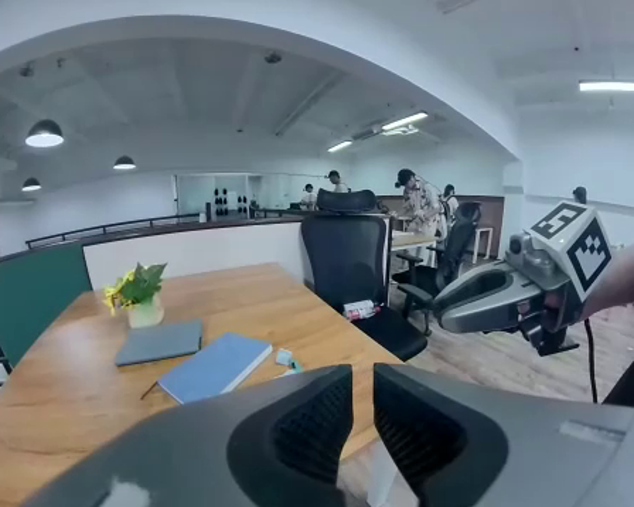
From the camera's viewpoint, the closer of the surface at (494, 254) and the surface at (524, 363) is the surface at (524, 363).
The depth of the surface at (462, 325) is 0.16m.
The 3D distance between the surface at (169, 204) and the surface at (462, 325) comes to 6.74m.
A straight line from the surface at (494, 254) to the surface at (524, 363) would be 3.08m long.
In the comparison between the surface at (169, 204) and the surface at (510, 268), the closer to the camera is the surface at (510, 268).
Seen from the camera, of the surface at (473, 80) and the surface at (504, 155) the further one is the surface at (504, 155).
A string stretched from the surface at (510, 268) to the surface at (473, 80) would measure 2.95m.
